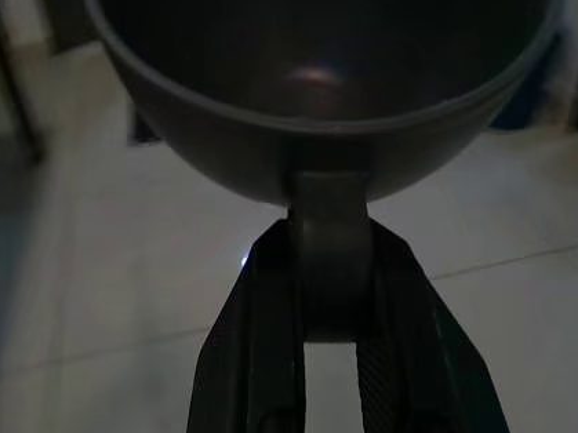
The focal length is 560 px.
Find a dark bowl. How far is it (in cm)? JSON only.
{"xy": [322, 7], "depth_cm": 15.4}
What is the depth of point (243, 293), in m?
0.089
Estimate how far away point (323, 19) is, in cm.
15.6
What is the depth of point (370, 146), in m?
0.086
